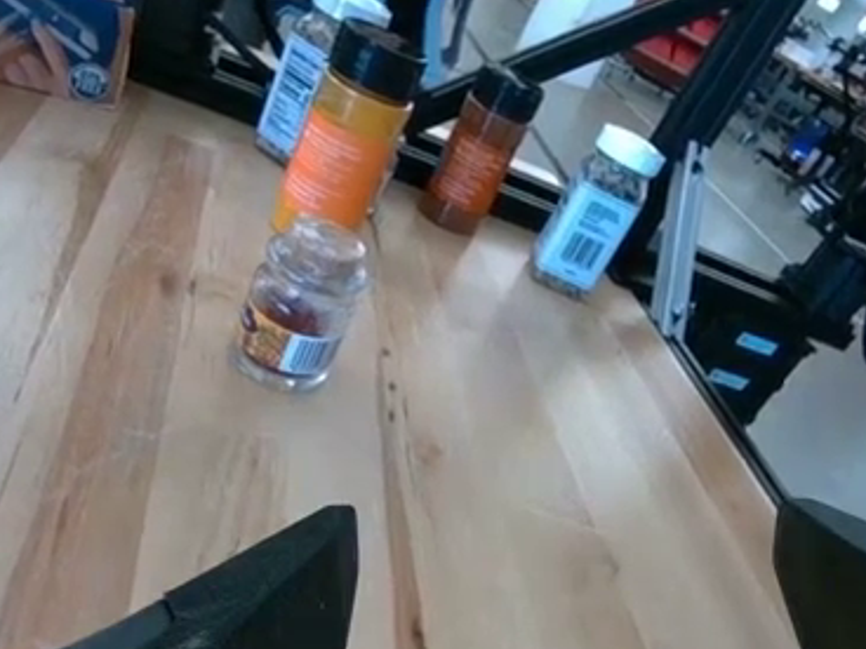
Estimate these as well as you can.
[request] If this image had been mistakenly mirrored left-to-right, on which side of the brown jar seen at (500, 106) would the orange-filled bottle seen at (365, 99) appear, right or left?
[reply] right
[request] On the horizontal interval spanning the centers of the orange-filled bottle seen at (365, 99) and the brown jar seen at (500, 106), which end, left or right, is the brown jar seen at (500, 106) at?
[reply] right
